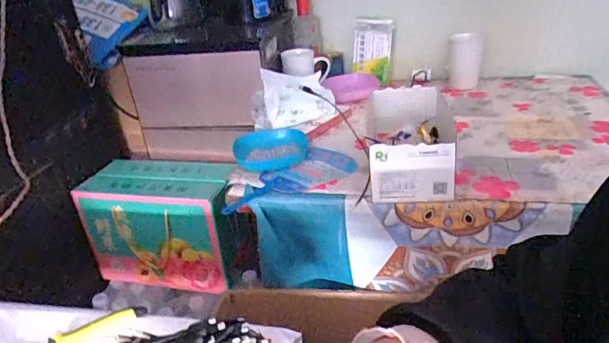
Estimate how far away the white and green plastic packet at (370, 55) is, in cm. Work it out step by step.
Opposite edges: (389, 18), (382, 84)
Real span ≈ 16.9 cm
Apparent span = √((389 − 382)² + (84 − 18)²) = 66 px
Focal length ≈ 460 px
Distance = focal length × real span / apparent span = 460 × 16.9 / 66 = 117.8 cm
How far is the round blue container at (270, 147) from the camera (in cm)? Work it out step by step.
Opposite edges: (233, 154), (309, 145)
Real span ≈ 14.6 cm
Apparent span = √((309 − 233)² + (154 − 145)²) = 77 px
Distance = focal length × real span / apparent span = 460 × 14.6 / 77 = 87.2 cm
